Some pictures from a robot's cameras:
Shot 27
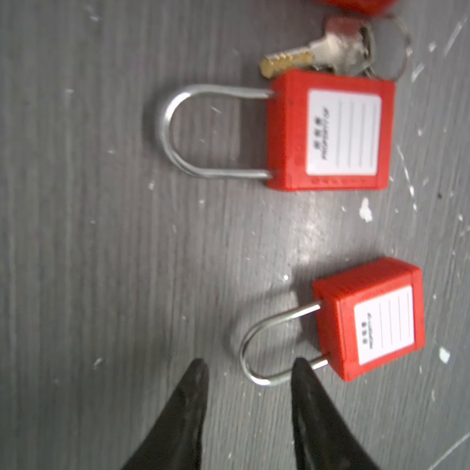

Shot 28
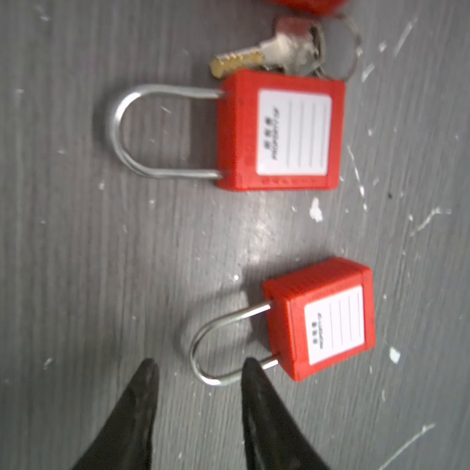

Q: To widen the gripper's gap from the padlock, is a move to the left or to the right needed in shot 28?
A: left
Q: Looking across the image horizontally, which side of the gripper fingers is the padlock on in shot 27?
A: right
